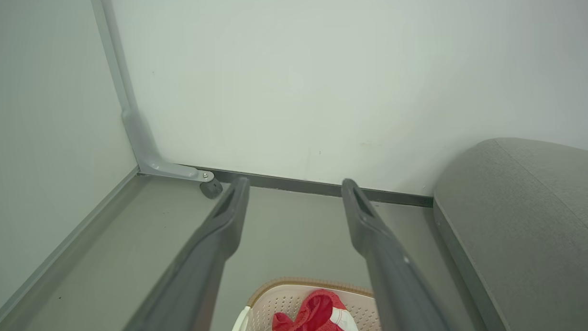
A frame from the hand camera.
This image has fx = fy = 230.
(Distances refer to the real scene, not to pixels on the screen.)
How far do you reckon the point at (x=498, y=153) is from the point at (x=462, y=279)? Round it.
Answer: Approx. 34cm
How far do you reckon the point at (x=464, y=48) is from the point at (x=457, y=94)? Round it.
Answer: Approx. 11cm
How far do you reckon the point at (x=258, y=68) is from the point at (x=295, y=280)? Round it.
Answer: Approx. 48cm
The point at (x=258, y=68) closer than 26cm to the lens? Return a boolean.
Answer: False
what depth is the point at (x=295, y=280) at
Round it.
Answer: Approx. 41cm
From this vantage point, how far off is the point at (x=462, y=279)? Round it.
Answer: Approx. 60cm
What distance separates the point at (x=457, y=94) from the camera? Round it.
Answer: Approx. 58cm
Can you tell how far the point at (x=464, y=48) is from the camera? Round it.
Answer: Approx. 52cm
